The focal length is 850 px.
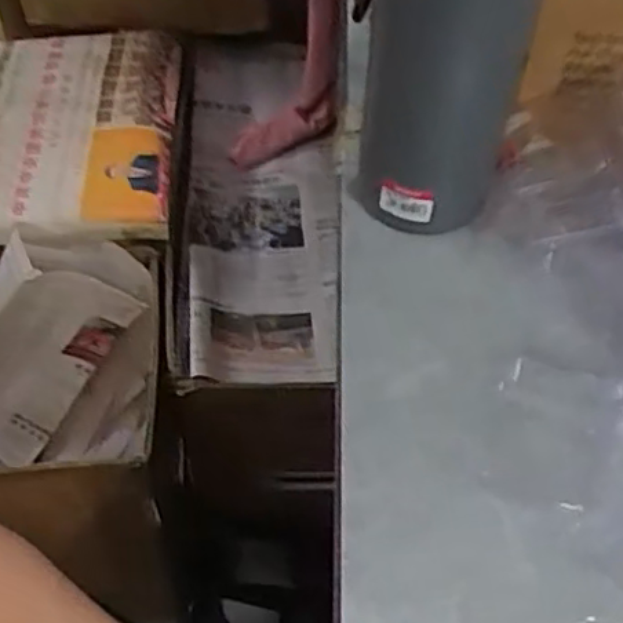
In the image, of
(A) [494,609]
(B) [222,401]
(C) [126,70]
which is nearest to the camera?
(A) [494,609]

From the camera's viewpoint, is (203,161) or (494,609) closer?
(494,609)

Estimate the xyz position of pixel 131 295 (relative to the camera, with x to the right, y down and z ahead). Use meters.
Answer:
(-0.202, -0.018, 0.944)

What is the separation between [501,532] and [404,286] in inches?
6.35

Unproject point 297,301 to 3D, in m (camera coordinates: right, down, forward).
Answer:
(-0.017, -0.011, 0.954)

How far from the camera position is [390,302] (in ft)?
1.66

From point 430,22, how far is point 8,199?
618 millimetres

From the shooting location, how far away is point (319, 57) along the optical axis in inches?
41.46

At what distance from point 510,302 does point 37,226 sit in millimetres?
612

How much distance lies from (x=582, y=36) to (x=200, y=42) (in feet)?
2.46

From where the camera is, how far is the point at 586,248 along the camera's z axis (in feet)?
1.57

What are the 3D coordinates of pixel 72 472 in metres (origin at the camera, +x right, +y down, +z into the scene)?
(-0.229, 0.153, 0.794)

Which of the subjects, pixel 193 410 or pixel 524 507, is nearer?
pixel 524 507

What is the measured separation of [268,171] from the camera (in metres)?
1.08

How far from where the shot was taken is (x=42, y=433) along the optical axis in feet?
3.92

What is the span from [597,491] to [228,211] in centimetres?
69.8

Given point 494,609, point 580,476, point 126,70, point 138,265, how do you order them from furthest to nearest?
point 126,70 → point 138,265 → point 580,476 → point 494,609

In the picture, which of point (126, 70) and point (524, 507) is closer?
point (524, 507)

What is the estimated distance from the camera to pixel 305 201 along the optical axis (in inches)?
41.73

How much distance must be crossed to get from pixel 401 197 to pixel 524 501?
0.19 meters

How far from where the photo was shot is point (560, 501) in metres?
0.42

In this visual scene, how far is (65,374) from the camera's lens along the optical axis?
109.9 cm

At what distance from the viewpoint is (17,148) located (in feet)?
3.29
